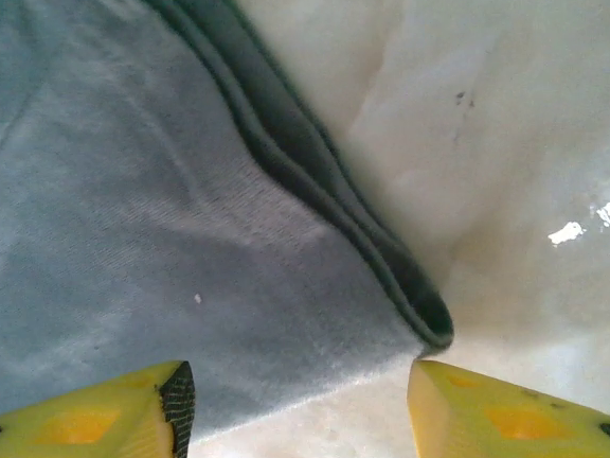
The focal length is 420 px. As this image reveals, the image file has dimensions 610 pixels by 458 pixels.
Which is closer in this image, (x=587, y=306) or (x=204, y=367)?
(x=587, y=306)

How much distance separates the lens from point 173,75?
0.09 meters

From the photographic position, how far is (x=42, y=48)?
0.09 metres

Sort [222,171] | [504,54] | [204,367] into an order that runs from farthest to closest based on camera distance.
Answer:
1. [204,367]
2. [222,171]
3. [504,54]

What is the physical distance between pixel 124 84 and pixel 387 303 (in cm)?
7.8

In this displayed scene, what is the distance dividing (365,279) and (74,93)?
81mm

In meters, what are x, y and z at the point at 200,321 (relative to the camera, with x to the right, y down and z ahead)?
(-0.029, 0.026, 0.117)

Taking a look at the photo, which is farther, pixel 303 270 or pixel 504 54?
pixel 303 270

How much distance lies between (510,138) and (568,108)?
0.033 feet

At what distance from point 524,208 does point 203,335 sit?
0.288 ft

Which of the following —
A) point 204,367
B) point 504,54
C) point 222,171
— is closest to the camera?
point 504,54

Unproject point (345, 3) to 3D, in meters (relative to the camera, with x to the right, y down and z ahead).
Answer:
(0.007, -0.041, 0.075)

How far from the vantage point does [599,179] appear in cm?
7.8

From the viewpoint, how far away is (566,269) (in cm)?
8.7

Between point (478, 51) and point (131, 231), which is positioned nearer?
point (478, 51)

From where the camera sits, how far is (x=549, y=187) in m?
0.08

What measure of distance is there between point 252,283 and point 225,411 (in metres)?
0.05

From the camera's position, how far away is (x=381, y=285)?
9.6 centimetres

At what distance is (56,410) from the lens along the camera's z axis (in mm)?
68

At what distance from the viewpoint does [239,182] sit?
9.4 centimetres

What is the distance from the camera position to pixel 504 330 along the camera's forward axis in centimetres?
9.7

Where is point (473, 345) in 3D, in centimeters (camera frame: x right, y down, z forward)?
(4.1, 2.8, 10.1)

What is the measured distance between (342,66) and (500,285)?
58mm
